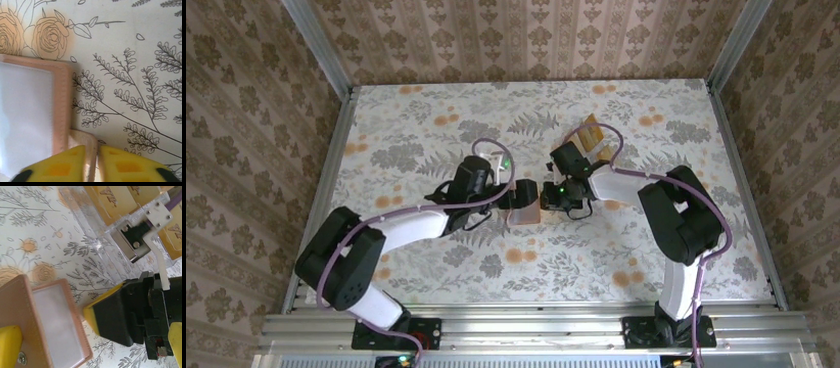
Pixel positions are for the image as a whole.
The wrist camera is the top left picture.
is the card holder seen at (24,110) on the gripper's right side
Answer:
No.
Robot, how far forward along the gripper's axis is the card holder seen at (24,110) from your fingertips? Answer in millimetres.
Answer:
19 millimetres.
